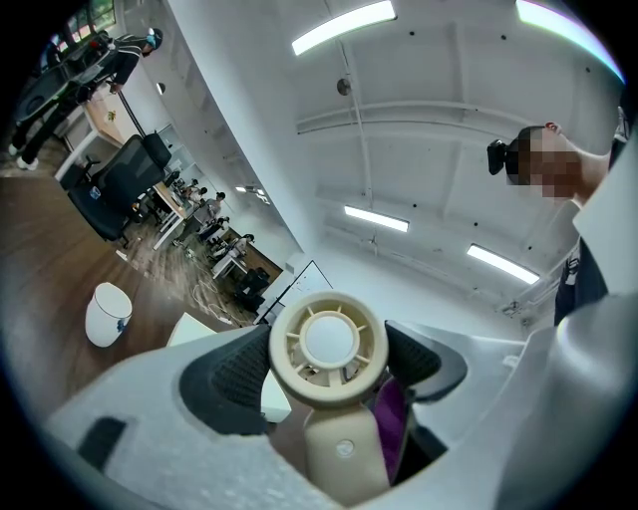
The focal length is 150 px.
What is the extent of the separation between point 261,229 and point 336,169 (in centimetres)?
332.3

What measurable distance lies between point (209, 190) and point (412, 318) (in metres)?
6.63

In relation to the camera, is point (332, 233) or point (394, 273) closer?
point (394, 273)

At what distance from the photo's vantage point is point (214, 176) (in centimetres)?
403.7

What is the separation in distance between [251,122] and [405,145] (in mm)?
2531

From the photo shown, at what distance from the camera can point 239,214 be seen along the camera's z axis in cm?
510.0

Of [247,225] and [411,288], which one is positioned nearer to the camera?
[411,288]

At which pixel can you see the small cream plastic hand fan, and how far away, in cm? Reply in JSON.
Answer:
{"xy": [328, 344], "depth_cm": 7.4}

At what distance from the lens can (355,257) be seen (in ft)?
12.52

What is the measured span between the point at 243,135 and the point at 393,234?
3.47 m

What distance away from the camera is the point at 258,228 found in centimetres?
502.5

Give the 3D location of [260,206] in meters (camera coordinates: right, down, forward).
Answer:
(-2.290, -1.635, 5.073)

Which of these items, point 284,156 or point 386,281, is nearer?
point 284,156

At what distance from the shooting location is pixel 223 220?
4.68 m

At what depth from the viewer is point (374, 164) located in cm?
241.3

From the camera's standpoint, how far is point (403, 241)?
10.138ft

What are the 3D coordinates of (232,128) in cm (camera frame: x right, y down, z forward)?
(-147.0, -198.2, 179.5)

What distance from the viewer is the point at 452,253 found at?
2.40 meters
